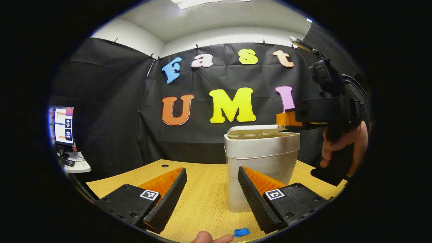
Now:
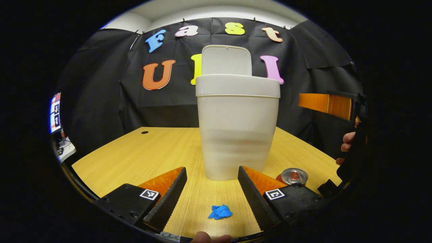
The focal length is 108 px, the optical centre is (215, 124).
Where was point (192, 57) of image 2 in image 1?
[210, 93]
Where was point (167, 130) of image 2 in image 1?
[188, 165]
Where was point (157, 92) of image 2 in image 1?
[177, 128]
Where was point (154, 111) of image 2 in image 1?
[174, 145]
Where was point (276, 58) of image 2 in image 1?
[290, 88]
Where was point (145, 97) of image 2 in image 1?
[165, 131]
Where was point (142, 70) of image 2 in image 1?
[162, 102]
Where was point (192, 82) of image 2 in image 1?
[212, 120]
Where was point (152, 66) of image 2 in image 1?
[171, 100]
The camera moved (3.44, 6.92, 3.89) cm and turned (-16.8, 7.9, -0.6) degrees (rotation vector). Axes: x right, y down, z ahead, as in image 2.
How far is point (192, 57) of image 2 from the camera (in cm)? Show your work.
In image 1: (210, 93)
Lens distortion: too large to triangulate
Depth by eye ≈ 64.9 cm
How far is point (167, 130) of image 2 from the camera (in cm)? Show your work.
In image 1: (188, 165)
Lens distortion: too large to triangulate
Depth by eye ≈ 66.8 cm
